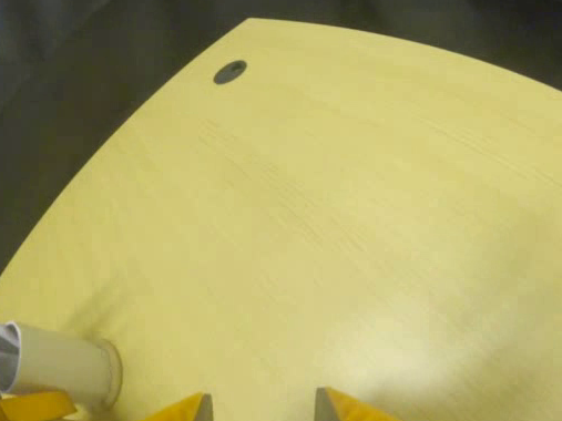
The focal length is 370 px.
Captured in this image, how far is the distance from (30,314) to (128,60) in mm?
511

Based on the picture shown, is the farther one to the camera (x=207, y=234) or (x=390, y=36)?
(x=390, y=36)

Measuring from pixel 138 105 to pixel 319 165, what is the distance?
0.469 metres

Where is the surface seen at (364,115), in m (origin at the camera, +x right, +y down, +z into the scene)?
(0.079, -0.103, 0.330)

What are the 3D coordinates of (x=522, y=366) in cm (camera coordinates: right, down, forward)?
(14.4, 9.2, 15.8)

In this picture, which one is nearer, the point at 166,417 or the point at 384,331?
the point at 166,417

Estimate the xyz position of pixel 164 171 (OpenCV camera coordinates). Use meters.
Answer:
(-0.141, -0.059, 0.433)

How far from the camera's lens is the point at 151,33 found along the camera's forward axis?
563 mm

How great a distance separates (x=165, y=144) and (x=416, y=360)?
419mm

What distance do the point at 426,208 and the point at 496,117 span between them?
0.120 meters

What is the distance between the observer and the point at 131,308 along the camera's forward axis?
1.063 feet

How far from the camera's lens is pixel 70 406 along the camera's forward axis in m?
0.217

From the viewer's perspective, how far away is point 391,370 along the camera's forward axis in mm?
193

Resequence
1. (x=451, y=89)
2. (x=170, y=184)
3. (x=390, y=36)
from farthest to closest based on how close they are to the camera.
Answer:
(x=390, y=36) → (x=170, y=184) → (x=451, y=89)

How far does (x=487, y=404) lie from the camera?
0.154 meters

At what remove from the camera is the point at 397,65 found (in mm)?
355

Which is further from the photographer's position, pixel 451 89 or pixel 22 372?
pixel 451 89

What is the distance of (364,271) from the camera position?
0.793 feet

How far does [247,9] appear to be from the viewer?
635 mm

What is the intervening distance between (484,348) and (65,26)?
711mm

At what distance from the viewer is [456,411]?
0.527ft

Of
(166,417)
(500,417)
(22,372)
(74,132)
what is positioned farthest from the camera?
(74,132)

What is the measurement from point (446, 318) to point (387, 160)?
0.490ft
